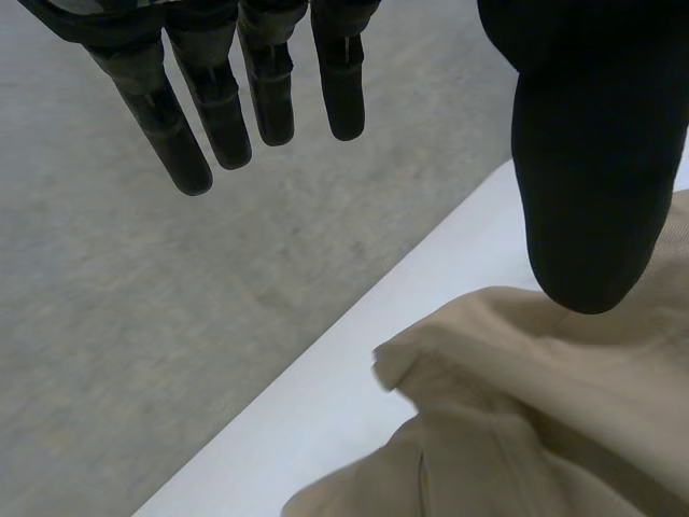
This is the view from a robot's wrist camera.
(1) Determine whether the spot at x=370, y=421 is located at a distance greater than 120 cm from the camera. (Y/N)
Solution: N
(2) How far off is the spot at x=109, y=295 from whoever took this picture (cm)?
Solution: 58.4 cm
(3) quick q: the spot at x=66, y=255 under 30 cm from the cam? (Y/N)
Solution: N
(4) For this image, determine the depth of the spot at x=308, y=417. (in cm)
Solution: 56.2 cm
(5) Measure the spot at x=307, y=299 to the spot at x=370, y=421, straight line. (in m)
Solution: 0.266 m
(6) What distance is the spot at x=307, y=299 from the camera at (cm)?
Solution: 72.0 cm
